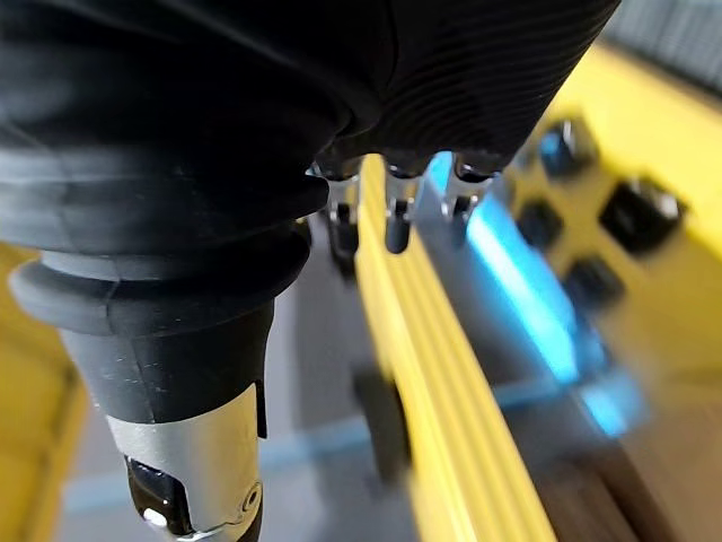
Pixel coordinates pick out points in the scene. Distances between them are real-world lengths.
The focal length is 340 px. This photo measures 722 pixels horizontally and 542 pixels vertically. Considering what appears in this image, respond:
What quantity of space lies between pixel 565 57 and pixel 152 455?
12.0 cm

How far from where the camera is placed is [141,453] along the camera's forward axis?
76 mm

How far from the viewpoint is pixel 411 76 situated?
0.216 ft

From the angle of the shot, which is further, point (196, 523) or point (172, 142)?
point (196, 523)

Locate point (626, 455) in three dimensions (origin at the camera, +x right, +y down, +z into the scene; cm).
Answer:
(31.9, 19.8, 39.4)

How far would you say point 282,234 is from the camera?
0.229 feet

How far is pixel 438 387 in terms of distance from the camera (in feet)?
0.971

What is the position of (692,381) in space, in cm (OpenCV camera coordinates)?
(44.0, 12.4, 43.5)

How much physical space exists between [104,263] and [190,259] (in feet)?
0.042

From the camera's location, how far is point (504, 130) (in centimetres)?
7.7

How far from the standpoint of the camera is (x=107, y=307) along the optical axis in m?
0.054

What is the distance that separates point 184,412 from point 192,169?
0.165 ft

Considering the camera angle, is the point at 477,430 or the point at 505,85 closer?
the point at 505,85

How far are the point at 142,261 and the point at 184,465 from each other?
51 millimetres

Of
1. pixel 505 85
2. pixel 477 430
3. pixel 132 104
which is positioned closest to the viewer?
pixel 132 104

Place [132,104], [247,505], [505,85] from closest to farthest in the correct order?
[132,104]
[505,85]
[247,505]

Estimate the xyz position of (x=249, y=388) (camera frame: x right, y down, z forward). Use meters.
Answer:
(-0.024, 0.024, 0.080)

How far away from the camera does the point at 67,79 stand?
0.136ft

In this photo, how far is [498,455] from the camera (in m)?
0.277

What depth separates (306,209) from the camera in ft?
0.219

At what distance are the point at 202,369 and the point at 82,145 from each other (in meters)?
0.043

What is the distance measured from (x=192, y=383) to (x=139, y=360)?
11mm

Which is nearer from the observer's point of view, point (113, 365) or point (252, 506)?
point (113, 365)
